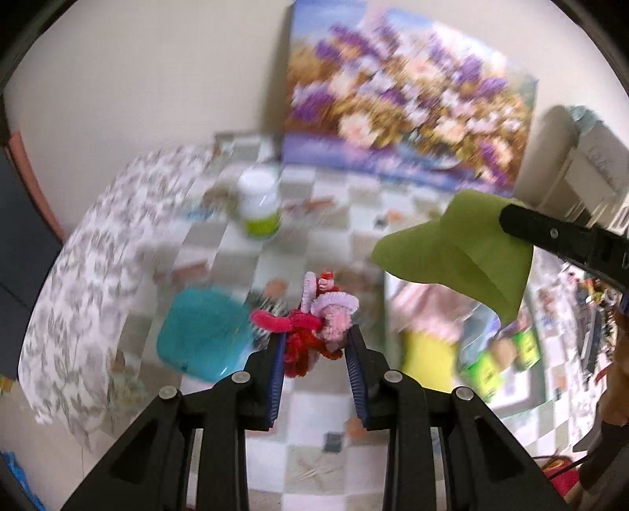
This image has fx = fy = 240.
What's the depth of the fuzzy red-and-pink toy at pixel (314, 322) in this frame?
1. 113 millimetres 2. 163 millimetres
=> 1
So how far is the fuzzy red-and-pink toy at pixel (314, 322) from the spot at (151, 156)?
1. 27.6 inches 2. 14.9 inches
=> 1
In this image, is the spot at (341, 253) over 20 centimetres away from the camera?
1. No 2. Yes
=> 2
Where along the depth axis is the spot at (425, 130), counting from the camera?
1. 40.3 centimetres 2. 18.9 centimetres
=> 1
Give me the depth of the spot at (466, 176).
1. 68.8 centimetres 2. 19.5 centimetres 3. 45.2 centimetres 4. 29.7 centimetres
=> 3
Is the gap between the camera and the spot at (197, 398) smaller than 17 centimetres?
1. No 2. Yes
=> 2
